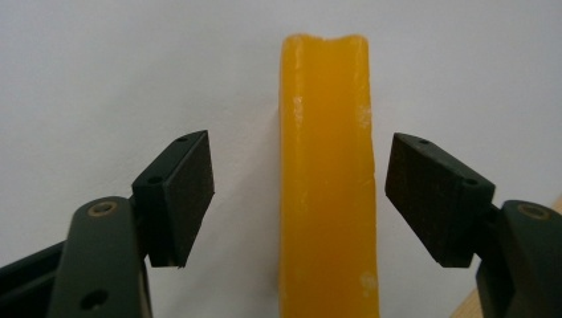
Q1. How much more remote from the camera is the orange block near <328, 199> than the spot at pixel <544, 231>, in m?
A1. 0.026

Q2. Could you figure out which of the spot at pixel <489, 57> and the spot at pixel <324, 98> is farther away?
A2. spot at pixel <489, 57>

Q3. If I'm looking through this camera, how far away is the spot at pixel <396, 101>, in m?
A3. 0.163

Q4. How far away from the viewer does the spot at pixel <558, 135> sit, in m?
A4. 0.164

